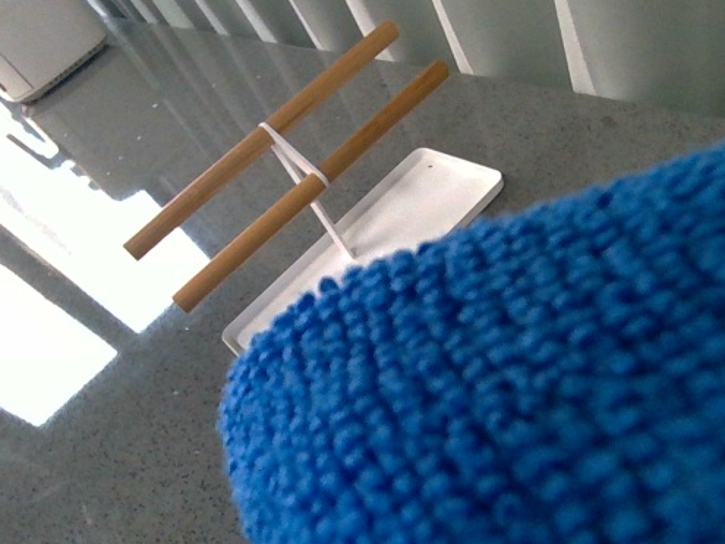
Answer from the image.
Next, the distance between point <514, 208> and point <195, 431>. I need it in cm.
29.1 centimeters
Could you work out the distance between point <202, 125> and point <470, 311>? I need it in cm.
85.2 centimeters
From where this photo was taken, how far away is point <188, 362>? I need it in cm.
48.8 centimeters
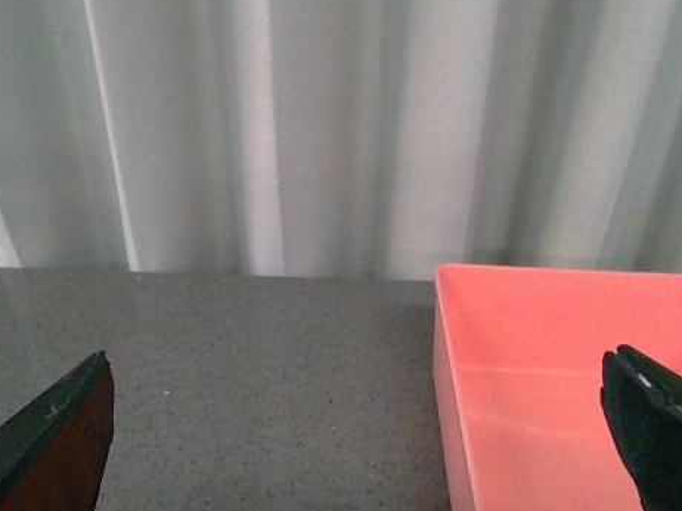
Next, the distance between point <195, 9> and point <132, 124>. I need it in cm.
12.6 centimeters
Could you work out the distance between point <329, 185> and point <254, 387>? I need it in cm.
22.3 centimeters
From where this photo was taken, how far away is point <329, 185>? I need it in cm.
61.0 centimeters
